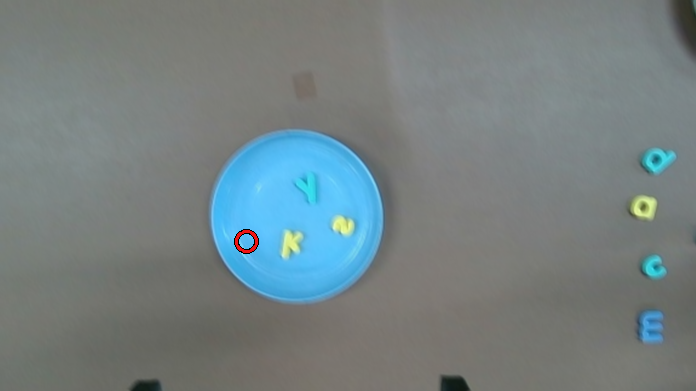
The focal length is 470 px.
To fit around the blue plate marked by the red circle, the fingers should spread 0.20 metres.
